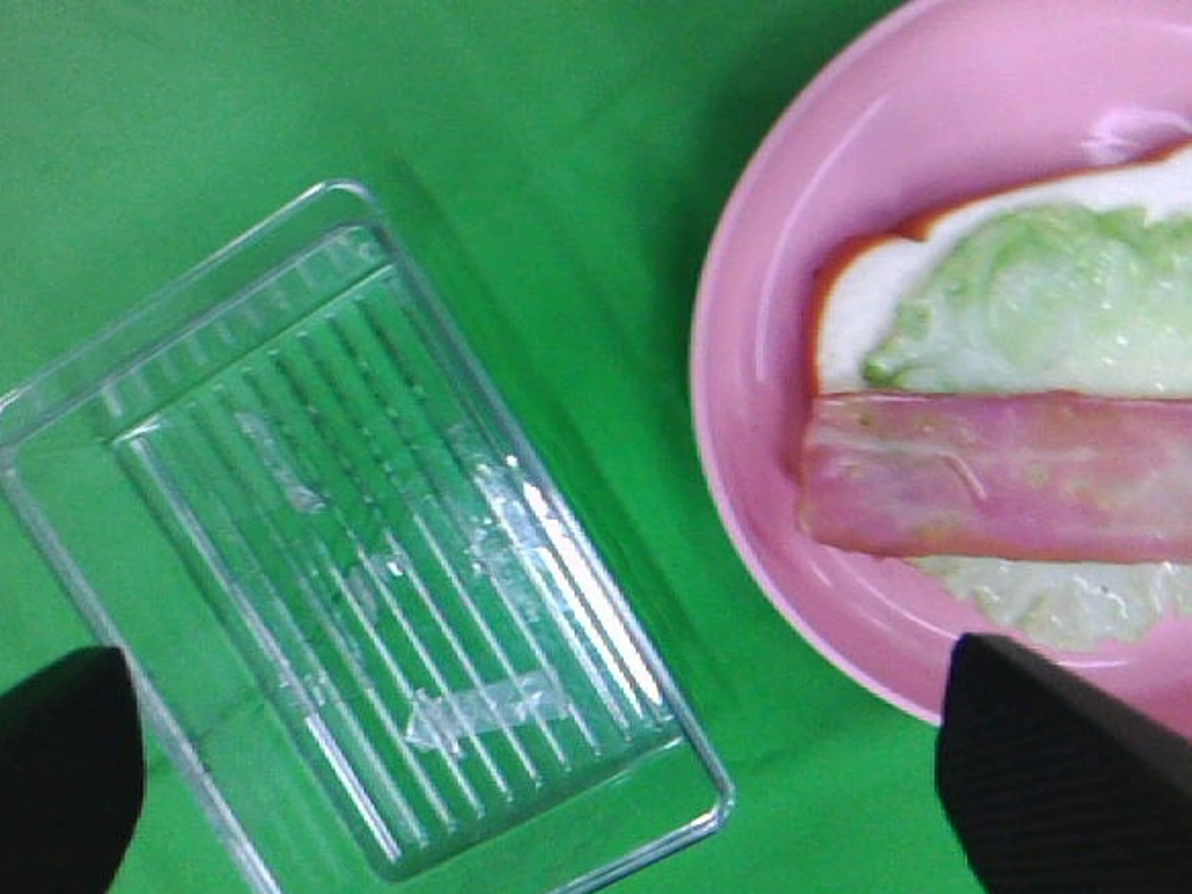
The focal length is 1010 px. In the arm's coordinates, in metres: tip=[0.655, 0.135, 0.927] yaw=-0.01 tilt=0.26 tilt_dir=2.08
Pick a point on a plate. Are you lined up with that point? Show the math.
Plate: pixel (957, 101)
Going straight down, the gripper lands at: (606, 465)
Offset right in the picture ≈ 0.090 m
Offset up in the picture ≈ 0.104 m
Picture right, in the arm's axes = (cos(yaw), sin(yaw)) = (cos(-0.01), sin(-0.01)) = (1.000, -0.010)
Picture up, in the arm's axes = (-sin(yaw), cos(yaw)) = (0.010, 1.000)
Move = offset right * picture right + offset up * picture up = 0.090 * (1.000, -0.010) + 0.104 * (0.010, 1.000) = (0.091, 0.103) m
New position = tip + move = (0.655, 0.135) + (0.091, 0.103) = (0.746, 0.238) m
Distance to move = sqrt(0.091^2 + 0.103^2) = 0.137 m
Lined up (within 0.02 m)? 0.137 >= 0.02, so no
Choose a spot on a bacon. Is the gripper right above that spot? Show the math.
Bacon: pixel (1039, 475)
Going straight down, the gripper lands at: (606, 465)
Offset right in the picture ≈ 0.114 m
Offset up in the picture ≈ 0.006 m
Picture right, in the arm's axes = (cos(yaw), sin(yaw)) = (cos(-0.01), sin(-0.01)) = (1.000, -0.010)
Picture up, in the arm's axes = (-sin(yaw), cos(yaw)) = (0.010, 1.000)
Move = offset right * picture right + offset up * picture up = 0.114 * (1.000, -0.010) + 0.006 * (0.010, 1.000) = (0.114, 0.005) m
New position = tip + move = (0.655, 0.135) + (0.114, 0.005) = (0.769, 0.140) m
Distance to move = sqrt(0.114^2 + 0.005^2) = 0.114 m
Lined up (within 0.02 m)? 0.114 >= 0.02, so no
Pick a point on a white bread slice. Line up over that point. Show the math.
White bread slice: pixel (861, 295)
Going straight down, the gripper lands at: (606, 465)
Offset right in the picture ≈ 0.067 m
Offset up in the picture ≈ 0.053 m
Picture right, in the arm's axes = (cos(yaw), sin(yaw)) = (cos(-0.01), sin(-0.01)) = (1.000, -0.010)
Picture up, in the arm's axes = (-sin(yaw), cos(yaw)) = (0.010, 1.000)
Move = offset right * picture right + offset up * picture up = 0.067 * (1.000, -0.010) + 0.053 * (0.010, 1.000) = (0.068, 0.052) m
New position = tip + move = (0.655, 0.135) + (0.068, 0.052) = (0.723, 0.187) m
Distance to move = sqrt(0.068^2 + 0.052^2) = 0.086 m
Lined up to begin with (within 0.02 m)? 0.086 >= 0.02, so no
